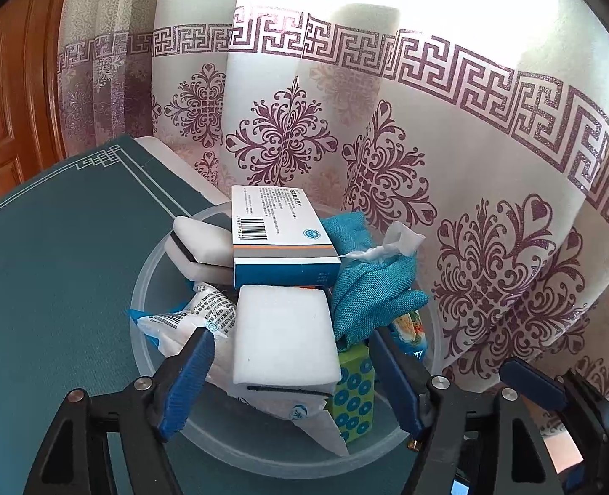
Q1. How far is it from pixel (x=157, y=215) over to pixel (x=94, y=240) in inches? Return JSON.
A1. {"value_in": 3}

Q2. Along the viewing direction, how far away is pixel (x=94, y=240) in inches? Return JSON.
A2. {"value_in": 8}

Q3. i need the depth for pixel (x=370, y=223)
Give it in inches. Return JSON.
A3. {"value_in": 10}

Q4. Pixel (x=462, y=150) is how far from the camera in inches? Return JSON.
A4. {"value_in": 6}

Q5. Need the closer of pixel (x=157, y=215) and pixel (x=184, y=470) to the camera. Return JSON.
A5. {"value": "pixel (x=184, y=470)"}

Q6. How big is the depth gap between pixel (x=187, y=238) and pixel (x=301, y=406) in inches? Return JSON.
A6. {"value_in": 2}

